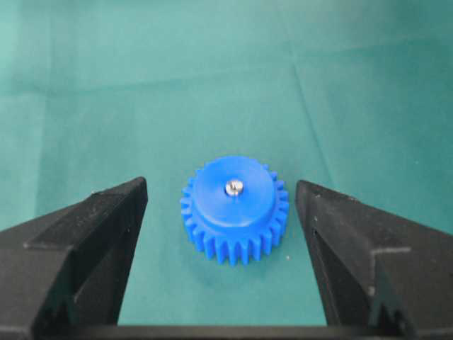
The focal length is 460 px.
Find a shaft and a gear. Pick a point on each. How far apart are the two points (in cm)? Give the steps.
Shaft: pixel (234, 187), depth ~ 32.1 cm
Gear: pixel (234, 207), depth ~ 31.5 cm
Offset in the image plane ~ 1.4 cm
Depth offset = 32.1 - 31.5 = 0.6 cm
Total distance = sqrt(offset in the image plane**2 + depth offset**2) = sqrt(1.4**2 + 0.6**2) = 1.5 cm
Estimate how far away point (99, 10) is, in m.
0.51
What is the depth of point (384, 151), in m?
0.39
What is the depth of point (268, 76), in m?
0.44
